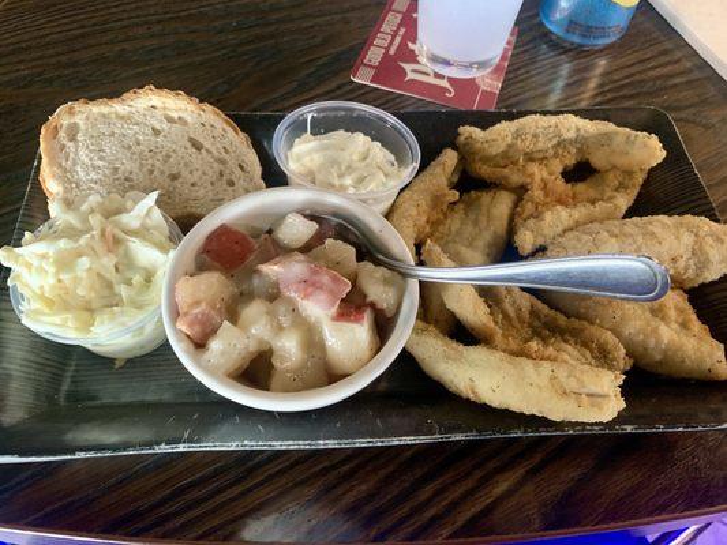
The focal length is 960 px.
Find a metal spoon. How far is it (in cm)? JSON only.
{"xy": [531, 271], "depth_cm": 39.0}
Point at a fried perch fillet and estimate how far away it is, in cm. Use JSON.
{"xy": [516, 379], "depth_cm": 40.1}
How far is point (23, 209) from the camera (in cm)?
47.1
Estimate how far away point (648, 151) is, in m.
0.492
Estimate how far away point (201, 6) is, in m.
0.620
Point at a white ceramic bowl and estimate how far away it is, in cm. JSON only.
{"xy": [265, 217], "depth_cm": 42.7}
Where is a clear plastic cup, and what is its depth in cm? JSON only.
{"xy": [119, 338], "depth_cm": 40.8}
